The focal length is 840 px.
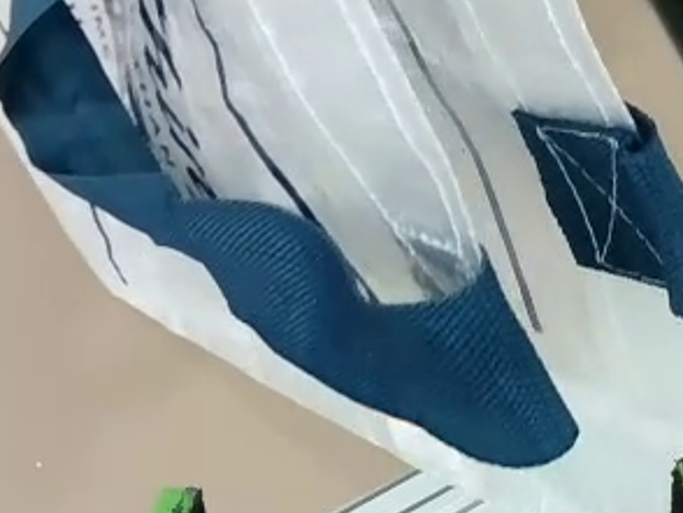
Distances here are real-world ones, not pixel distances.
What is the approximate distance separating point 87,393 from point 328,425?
0.411 feet

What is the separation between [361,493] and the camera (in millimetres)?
452

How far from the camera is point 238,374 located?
0.413 m

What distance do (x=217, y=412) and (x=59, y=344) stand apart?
86 mm

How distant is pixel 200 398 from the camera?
413 mm

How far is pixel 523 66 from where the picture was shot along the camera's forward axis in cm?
11.9

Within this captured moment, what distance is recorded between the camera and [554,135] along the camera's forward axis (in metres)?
0.124

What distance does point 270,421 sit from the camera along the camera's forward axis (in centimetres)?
42.5

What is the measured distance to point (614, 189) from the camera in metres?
0.120

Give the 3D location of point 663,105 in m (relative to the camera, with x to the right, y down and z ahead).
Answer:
(0.166, -0.080, 0.412)

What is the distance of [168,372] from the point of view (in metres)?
0.406

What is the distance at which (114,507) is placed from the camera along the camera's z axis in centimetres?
42.4

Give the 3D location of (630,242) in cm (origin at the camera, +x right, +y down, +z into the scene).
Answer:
(4.5, -0.2, 12.6)

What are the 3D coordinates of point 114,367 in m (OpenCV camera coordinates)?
(-0.111, 0.053, 0.398)
